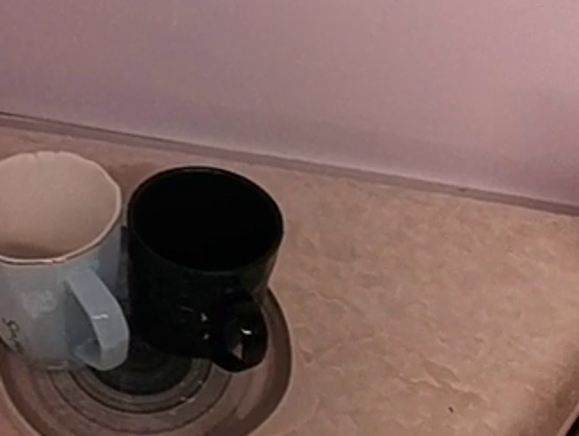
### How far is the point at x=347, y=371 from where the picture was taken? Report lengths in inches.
16.0

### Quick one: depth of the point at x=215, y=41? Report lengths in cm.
50.7

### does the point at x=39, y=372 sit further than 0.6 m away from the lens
no

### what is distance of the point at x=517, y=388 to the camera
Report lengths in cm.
41.8

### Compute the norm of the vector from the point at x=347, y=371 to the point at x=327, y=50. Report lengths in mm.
260

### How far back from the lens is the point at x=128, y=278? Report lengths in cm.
35.9

